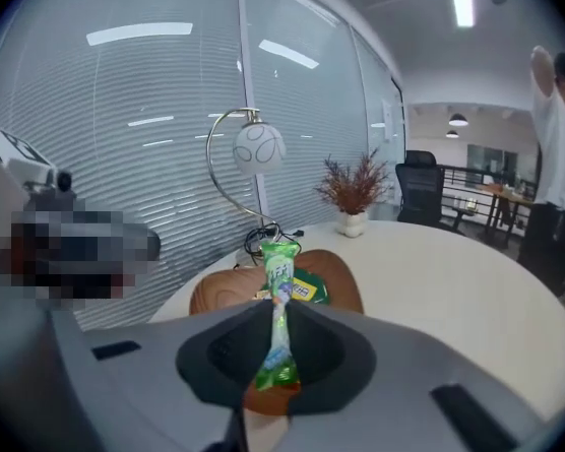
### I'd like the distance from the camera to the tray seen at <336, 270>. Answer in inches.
Around 9.5 in.

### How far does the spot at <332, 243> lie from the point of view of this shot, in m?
About 0.474 m.

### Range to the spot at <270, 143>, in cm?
Its depth is about 30.4 cm.

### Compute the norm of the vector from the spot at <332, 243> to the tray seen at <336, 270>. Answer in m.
Best guess: 0.245 m.

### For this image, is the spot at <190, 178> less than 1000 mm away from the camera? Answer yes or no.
yes

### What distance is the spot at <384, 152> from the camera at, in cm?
Maybe 140.5 cm.

